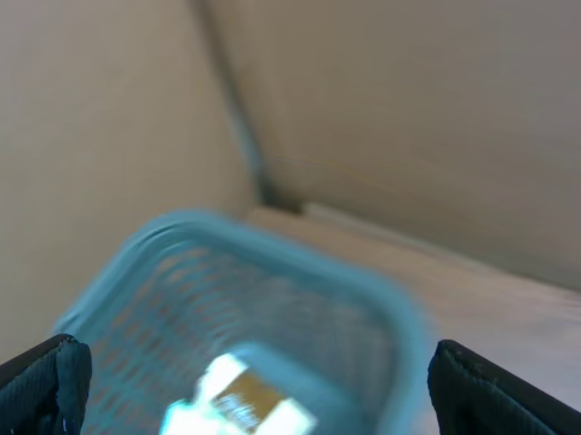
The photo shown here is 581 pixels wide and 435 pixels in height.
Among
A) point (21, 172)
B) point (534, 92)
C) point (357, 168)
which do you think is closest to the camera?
point (21, 172)

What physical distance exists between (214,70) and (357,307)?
436 millimetres

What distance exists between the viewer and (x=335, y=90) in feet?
1.748

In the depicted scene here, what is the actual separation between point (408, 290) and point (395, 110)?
268 mm

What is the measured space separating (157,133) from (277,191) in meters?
0.325

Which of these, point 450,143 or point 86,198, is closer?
point 86,198

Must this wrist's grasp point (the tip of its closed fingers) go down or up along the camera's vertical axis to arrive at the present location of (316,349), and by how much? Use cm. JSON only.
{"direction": "down", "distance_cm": 11.6}

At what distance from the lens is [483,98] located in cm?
43.5

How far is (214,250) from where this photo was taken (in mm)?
405

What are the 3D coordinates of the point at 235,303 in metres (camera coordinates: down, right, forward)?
(0.107, -0.068, 0.481)

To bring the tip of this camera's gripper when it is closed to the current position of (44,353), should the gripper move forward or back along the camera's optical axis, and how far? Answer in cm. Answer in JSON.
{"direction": "back", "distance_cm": 1.8}

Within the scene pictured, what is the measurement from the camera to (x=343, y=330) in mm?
375

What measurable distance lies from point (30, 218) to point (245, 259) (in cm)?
23.3

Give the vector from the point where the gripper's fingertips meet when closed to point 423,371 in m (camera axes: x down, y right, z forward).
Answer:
(0.067, 0.096, 0.169)

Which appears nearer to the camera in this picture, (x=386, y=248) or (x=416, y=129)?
(x=416, y=129)

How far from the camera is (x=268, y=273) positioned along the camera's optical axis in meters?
0.381

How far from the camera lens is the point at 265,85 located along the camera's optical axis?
23.38 inches

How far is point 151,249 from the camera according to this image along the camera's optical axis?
39.5cm

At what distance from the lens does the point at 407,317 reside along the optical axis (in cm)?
28.9

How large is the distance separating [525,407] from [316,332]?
359 millimetres

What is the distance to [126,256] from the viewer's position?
379mm

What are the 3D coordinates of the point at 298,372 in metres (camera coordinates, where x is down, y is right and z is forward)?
(0.207, 0.010, 0.524)

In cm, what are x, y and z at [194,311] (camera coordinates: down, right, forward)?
(11.5, -11.8, 47.3)

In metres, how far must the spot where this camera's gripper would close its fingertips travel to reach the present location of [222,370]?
0.477

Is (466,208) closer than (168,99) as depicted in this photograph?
No

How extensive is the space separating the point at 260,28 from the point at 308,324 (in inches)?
14.93

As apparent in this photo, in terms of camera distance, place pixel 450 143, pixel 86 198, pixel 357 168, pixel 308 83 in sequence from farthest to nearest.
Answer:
pixel 357 168
pixel 308 83
pixel 450 143
pixel 86 198
